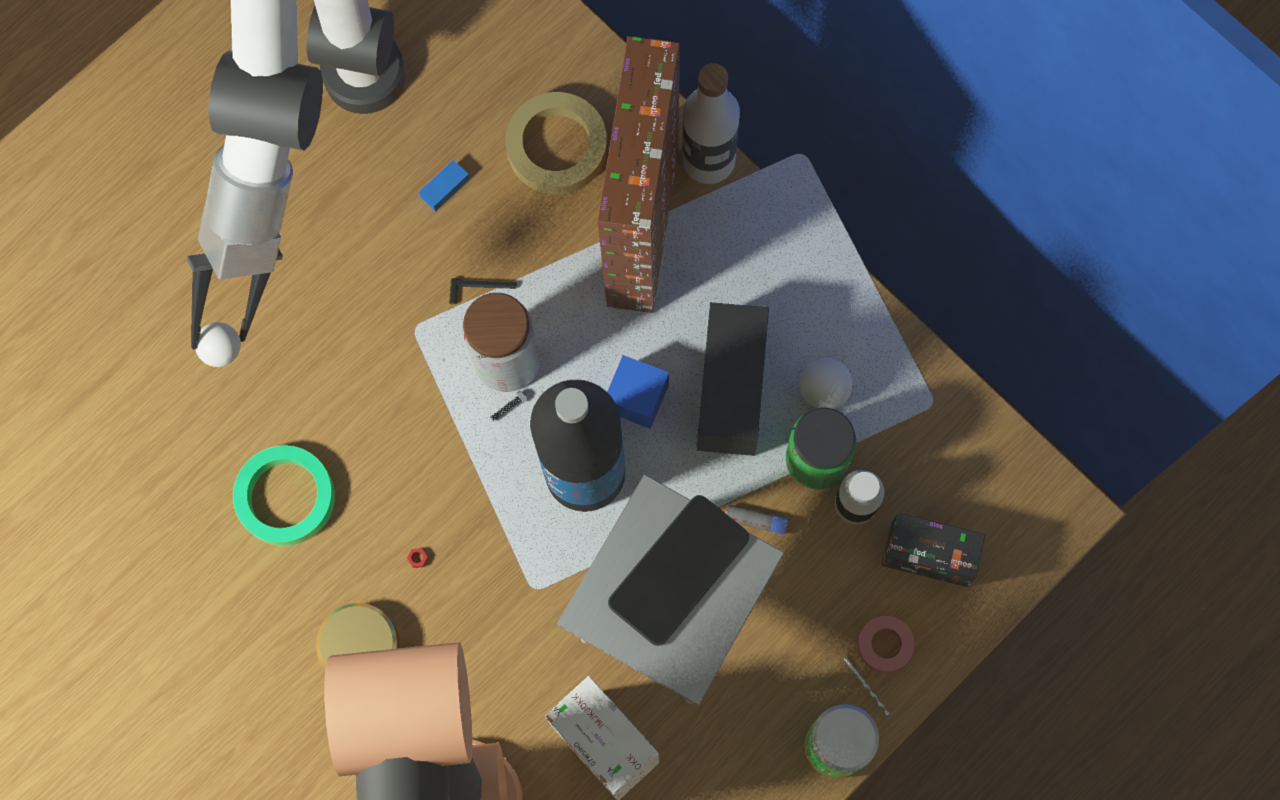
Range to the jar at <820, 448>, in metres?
Around 2.02 metres.
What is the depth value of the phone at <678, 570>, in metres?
Around 1.92 metres.
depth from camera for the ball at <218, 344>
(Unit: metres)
Around 1.85 metres.
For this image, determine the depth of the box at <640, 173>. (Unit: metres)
Around 1.90 metres.
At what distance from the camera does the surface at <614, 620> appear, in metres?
Around 1.92 metres.
